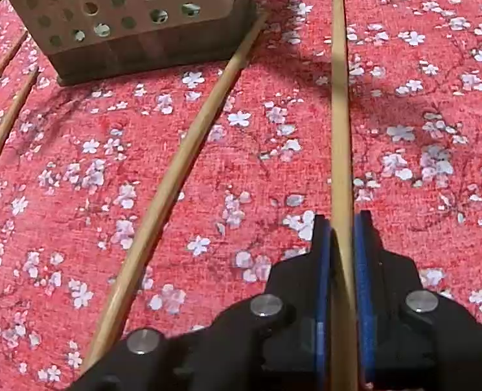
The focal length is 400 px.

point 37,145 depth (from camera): 0.21 meters.
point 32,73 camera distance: 0.25 meters.
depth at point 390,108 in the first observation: 0.15 meters.
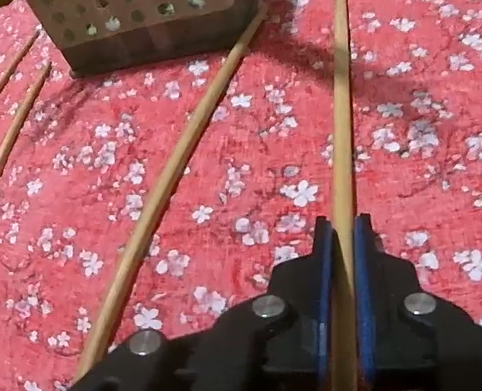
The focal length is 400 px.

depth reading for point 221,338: 0.08 meters.
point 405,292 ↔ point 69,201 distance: 0.16 meters.
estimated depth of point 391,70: 0.17 meters.
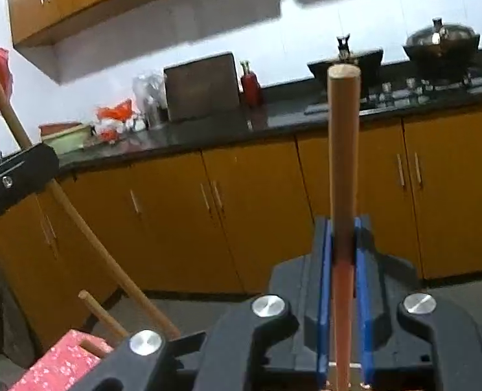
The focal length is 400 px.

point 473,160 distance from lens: 1.19 meters.
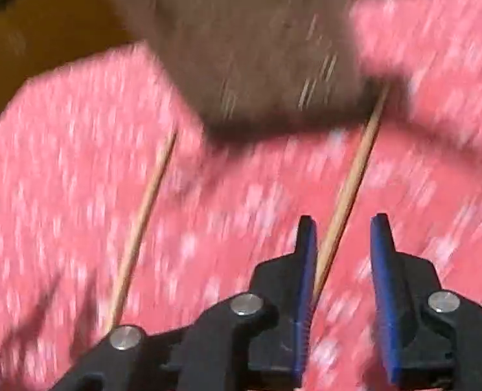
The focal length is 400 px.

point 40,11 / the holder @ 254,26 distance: 1.83 meters.
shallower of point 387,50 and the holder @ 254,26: The holder @ 254,26.
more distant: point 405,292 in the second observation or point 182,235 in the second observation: Point 182,235 in the second observation.
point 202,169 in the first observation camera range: 0.16 meters.
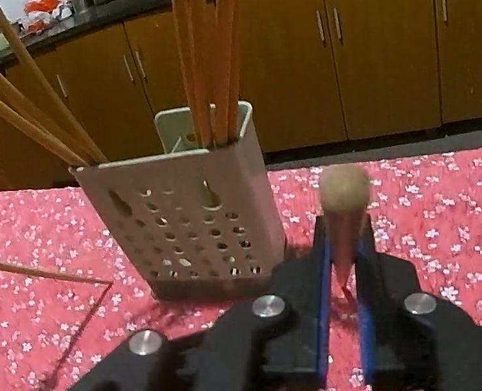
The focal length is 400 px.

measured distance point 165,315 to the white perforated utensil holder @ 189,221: 0.10 meters.
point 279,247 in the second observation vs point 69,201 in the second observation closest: Point 279,247 in the second observation.
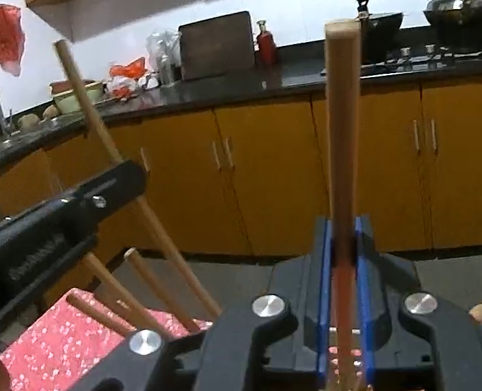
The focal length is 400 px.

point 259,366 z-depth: 0.07 meters.
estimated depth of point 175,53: 2.02 meters.
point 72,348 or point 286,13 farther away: Point 286,13.
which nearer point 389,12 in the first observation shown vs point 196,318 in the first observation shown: Point 196,318 in the first observation shown.
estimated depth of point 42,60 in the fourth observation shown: 1.60 meters.
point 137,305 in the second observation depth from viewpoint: 0.14 meters.
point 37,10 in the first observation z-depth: 0.18 meters.
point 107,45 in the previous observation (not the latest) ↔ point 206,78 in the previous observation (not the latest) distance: 1.45 meters.
